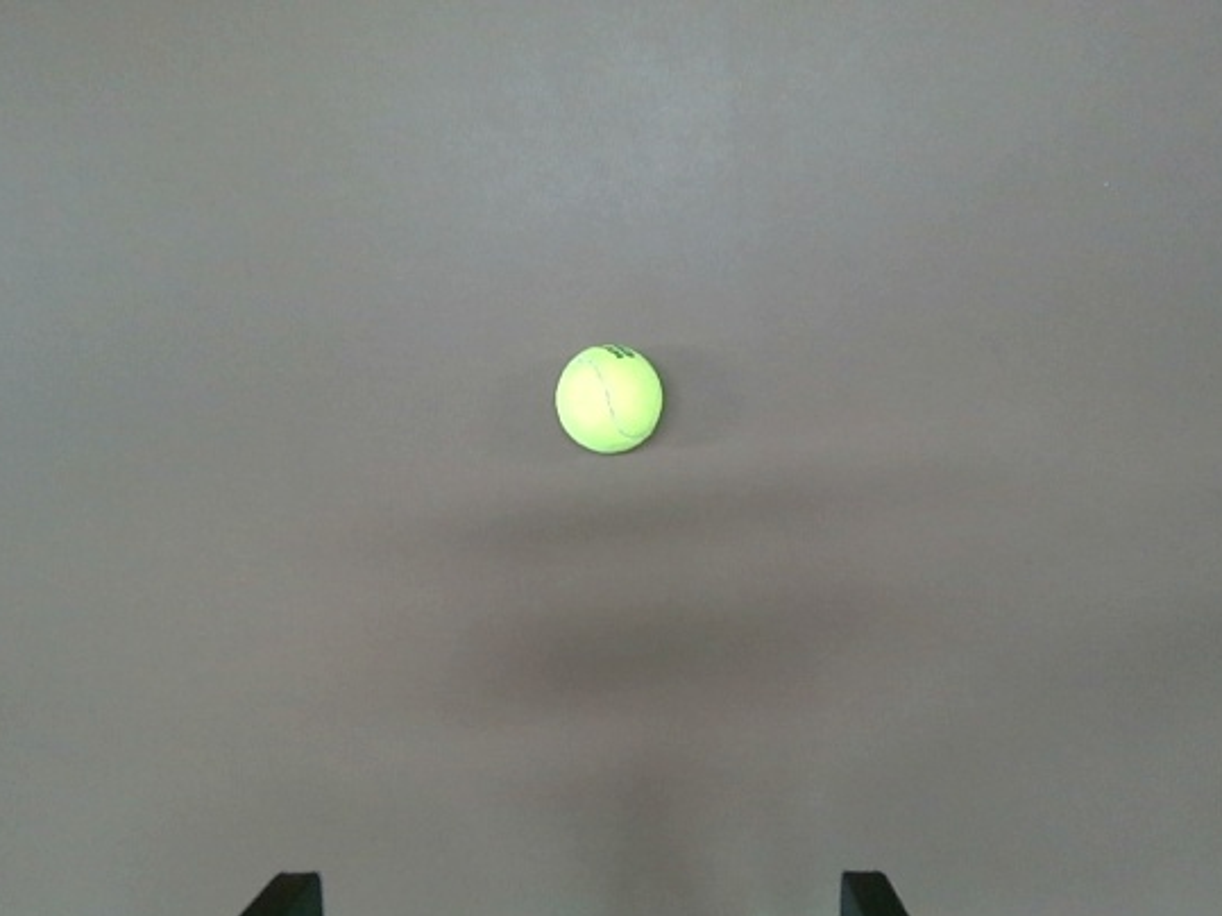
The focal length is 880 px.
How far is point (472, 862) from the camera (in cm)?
68.9
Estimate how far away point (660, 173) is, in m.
0.534
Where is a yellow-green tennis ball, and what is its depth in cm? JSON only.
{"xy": [611, 391], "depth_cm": 52.0}
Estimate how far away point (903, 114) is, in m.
0.519
